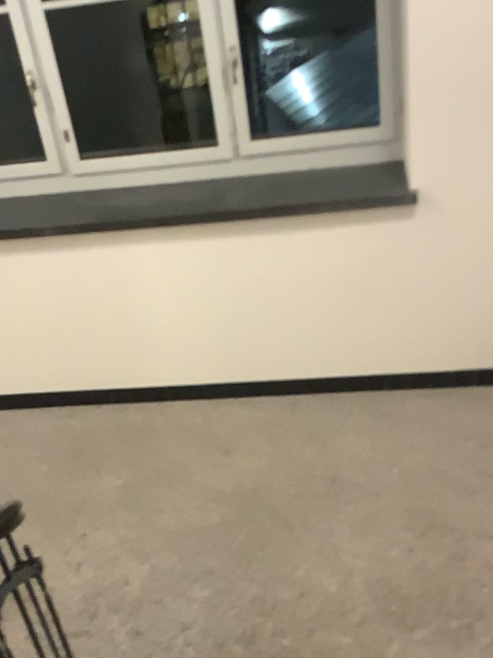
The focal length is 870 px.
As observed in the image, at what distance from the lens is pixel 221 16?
370cm

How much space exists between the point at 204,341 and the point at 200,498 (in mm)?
859

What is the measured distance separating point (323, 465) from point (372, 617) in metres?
0.83

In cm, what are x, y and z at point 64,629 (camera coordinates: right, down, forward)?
(-66, 109, 306)

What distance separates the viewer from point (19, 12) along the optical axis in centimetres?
368

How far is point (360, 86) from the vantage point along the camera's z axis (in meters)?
3.80

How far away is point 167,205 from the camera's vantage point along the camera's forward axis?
385 centimetres

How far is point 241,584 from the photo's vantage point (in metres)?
3.15

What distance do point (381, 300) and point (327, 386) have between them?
1.63 feet

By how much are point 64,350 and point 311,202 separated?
4.69 ft

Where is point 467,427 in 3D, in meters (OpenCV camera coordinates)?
(0.95, 0.43, 3.75)

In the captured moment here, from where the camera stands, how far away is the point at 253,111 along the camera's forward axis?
3.88m

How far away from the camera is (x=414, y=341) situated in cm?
402

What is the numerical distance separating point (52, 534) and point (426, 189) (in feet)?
6.86

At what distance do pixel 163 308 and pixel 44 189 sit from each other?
0.77 metres

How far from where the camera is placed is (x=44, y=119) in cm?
393

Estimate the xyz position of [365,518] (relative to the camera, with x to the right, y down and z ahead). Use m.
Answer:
(0.46, 0.74, 3.37)

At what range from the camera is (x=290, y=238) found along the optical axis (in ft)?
12.6
